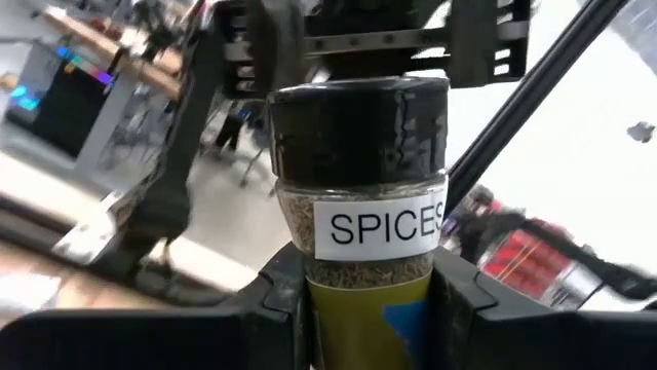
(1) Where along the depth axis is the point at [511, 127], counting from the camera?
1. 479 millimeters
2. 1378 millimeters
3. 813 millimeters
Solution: 1.
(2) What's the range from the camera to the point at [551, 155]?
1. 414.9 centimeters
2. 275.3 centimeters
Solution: 2.
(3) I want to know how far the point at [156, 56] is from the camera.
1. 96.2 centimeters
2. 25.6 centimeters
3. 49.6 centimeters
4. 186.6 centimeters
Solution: 4.
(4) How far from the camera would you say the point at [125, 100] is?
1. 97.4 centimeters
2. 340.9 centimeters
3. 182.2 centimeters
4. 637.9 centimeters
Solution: 3.
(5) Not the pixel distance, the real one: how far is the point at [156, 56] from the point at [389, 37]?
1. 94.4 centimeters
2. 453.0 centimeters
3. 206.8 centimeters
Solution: 3.
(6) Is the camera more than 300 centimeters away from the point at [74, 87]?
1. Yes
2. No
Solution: 2.
